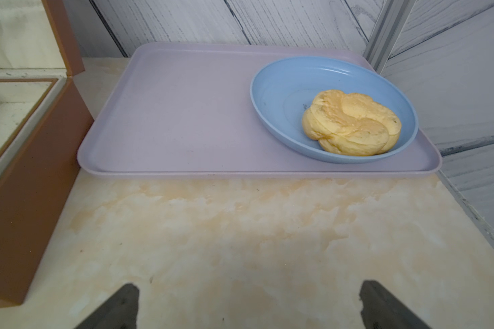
(1) Which half of the picture would contain the golden flower-shaped pastry, left or right, after a flip that keeps the left and right edges where they are?
Options: left | right
Solution: right
(2) If the gripper must move toward the golden flower-shaped pastry, should it shift right or left in the camera image?
Options: right | left
Solution: right
